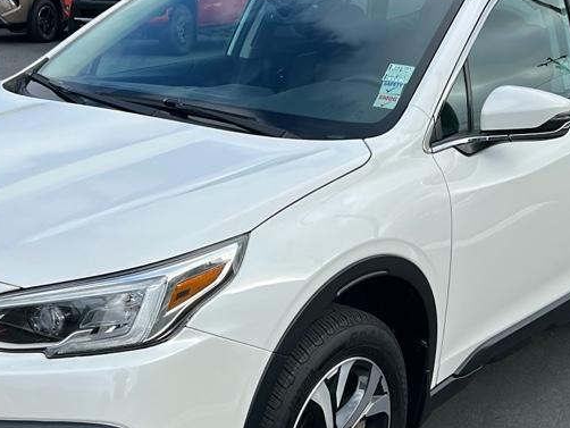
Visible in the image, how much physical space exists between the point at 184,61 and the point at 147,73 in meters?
0.14

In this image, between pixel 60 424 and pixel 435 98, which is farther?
pixel 435 98

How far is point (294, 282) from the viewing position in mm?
2756

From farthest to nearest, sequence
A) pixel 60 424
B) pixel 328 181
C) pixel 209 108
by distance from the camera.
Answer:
pixel 209 108
pixel 328 181
pixel 60 424

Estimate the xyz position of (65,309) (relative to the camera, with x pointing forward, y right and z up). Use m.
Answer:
(2.50, -0.50, -0.22)

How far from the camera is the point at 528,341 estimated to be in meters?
4.06

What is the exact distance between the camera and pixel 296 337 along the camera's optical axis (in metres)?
2.80

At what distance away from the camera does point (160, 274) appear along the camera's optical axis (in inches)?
100

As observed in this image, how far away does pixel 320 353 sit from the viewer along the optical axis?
9.45 feet

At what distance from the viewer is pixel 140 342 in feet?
8.16

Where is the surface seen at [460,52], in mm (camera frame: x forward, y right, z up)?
(3589, 559, 514)

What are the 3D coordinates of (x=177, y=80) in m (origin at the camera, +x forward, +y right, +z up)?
(3.85, -0.37, 0.46)

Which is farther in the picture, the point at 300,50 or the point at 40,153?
the point at 300,50

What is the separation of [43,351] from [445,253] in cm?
138

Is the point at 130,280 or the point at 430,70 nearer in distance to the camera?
the point at 130,280

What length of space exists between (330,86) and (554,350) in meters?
2.13

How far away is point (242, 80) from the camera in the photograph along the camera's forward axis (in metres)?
3.77

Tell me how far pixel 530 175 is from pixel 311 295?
1.25 metres

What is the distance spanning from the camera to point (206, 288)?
2.59m

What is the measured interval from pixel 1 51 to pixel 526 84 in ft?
48.8

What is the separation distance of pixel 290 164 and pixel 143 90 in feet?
3.09

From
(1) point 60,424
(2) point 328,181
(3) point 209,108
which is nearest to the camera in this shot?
(1) point 60,424

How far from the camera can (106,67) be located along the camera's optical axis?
162 inches
